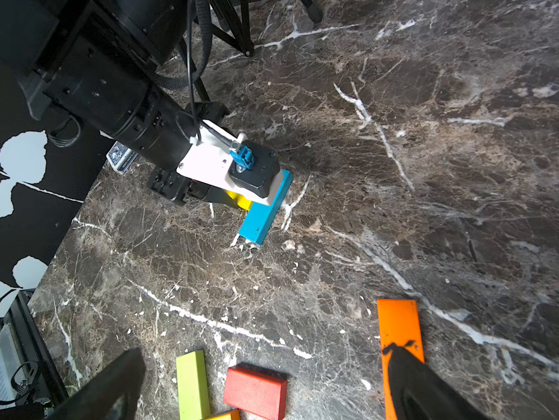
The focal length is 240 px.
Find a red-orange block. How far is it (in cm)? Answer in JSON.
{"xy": [255, 392], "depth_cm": 22.8}
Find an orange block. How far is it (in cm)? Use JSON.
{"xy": [399, 323], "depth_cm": 19.4}
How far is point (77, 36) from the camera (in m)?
0.155
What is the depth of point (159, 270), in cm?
35.8
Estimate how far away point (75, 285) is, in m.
0.449
